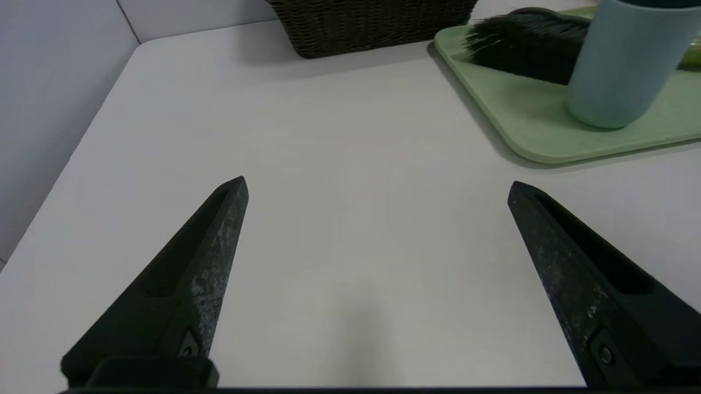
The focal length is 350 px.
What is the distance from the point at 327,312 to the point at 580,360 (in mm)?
160

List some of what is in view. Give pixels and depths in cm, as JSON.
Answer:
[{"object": "blue-grey cup", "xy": [624, 60], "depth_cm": 26.5}]

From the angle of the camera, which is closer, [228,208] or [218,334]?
[228,208]

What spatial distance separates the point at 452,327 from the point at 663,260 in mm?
148

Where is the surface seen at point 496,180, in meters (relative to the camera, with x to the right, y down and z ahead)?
(0.119, -0.015, 0.286)

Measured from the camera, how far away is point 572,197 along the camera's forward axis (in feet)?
0.877

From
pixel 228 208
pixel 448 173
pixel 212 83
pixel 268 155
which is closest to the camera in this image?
pixel 228 208

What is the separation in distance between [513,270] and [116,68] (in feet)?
1.883

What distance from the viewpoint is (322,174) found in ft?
1.025

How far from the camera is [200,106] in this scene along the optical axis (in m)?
0.410

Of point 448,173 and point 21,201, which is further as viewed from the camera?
point 21,201

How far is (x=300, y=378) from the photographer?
0.200 metres

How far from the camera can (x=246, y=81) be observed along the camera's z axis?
0.437 meters

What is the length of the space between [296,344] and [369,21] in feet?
1.229

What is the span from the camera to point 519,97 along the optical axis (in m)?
0.356

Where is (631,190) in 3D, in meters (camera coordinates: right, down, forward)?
(0.215, -0.007, 0.266)

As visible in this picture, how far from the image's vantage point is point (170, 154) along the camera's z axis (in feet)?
1.162

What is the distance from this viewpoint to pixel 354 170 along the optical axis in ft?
1.022
